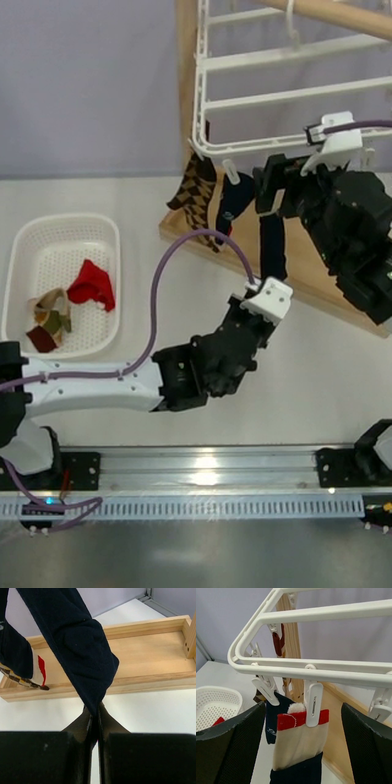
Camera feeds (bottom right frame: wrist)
The white clip seen at column 313, row 704 sits 1.0 centimeters from the gripper's fingertips.
The lateral move that lines the hand up with the cream-and-navy sock seen at column 297, row 745 is 0.5 centimeters to the left.
